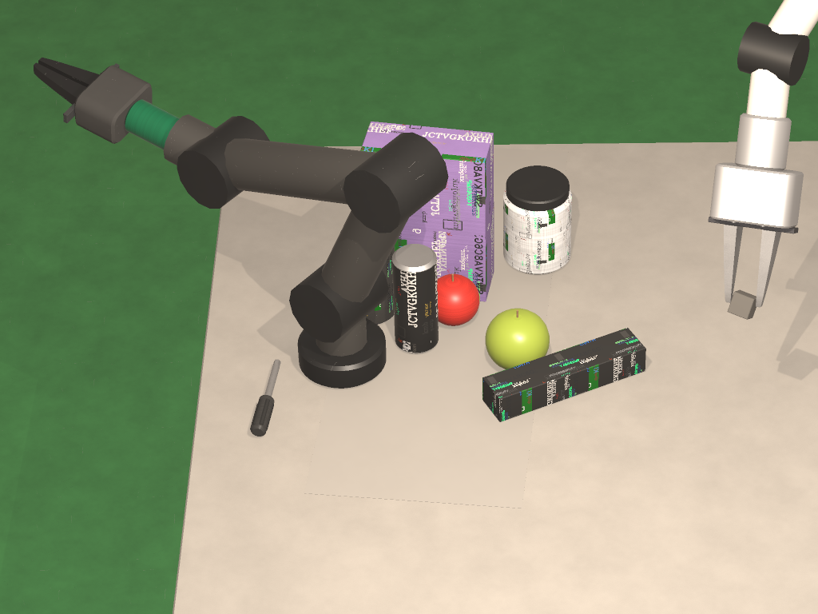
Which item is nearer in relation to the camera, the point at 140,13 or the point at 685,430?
the point at 685,430

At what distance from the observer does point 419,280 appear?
3.041 m

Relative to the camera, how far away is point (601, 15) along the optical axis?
507.4 cm

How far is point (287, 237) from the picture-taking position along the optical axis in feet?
10.832

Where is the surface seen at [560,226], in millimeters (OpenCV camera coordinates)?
(187, -99, 3186)

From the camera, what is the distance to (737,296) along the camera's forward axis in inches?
114.76

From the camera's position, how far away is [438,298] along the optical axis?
3.121 meters

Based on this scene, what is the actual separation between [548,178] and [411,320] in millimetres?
268

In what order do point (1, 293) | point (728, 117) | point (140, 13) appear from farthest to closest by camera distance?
point (140, 13) > point (728, 117) > point (1, 293)

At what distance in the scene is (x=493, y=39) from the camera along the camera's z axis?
5018 millimetres

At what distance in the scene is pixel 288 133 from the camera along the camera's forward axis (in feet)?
15.732

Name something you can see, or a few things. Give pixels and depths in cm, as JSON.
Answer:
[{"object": "screwdriver", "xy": [265, 404], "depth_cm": 302.4}, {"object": "can", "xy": [415, 298], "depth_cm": 305.8}]

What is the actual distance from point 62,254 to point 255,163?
158.5 cm

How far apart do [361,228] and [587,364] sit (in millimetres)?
337

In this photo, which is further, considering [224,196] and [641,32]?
[641,32]

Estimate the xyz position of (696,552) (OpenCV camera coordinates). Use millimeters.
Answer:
(318, 272, 2847)

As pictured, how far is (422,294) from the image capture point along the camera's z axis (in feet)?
10.026

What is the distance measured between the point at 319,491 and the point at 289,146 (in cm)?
40.1
